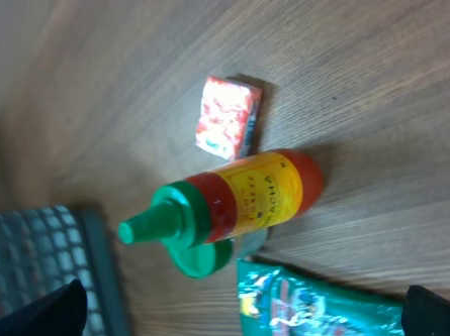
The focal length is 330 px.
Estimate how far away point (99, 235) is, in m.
0.546
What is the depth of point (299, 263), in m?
0.321
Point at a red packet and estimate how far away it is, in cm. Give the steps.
Pixel: (231, 97)
Endpoints: (218, 154), (234, 81)
Apparent span = √((234 - 218)² + (154 - 81)²) = 75 px
Real span ≈ 7.2 cm
Distance = focal length · real span / apparent span = 330 · 7.2 / 75 = 31.7 cm
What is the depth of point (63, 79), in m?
0.562
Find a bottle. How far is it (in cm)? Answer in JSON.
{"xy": [244, 197], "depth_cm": 20.8}
